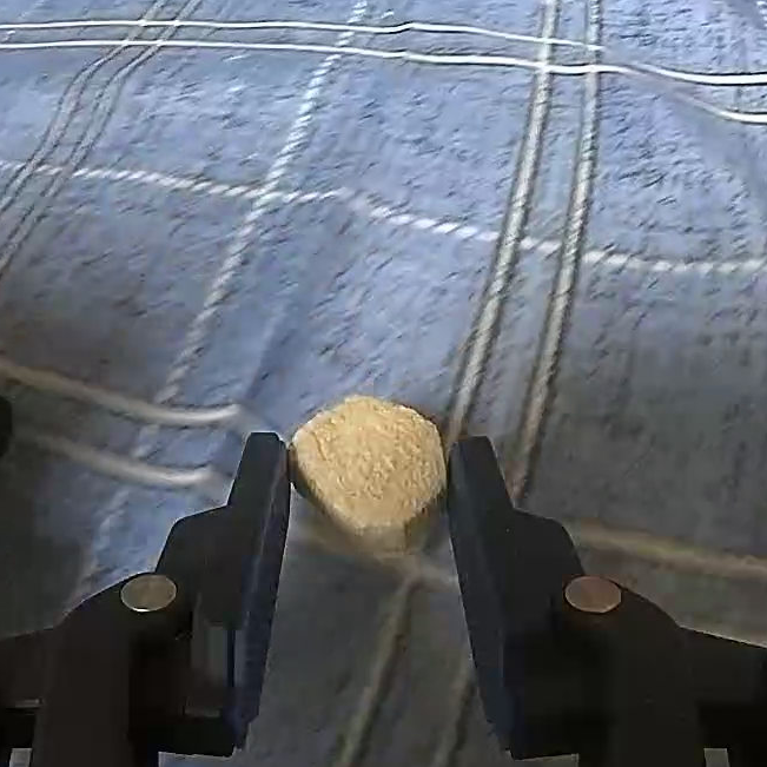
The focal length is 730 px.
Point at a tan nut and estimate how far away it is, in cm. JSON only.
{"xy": [371, 480], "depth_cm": 11.1}
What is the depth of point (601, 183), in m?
0.180
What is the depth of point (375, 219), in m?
0.181
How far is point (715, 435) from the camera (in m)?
0.131
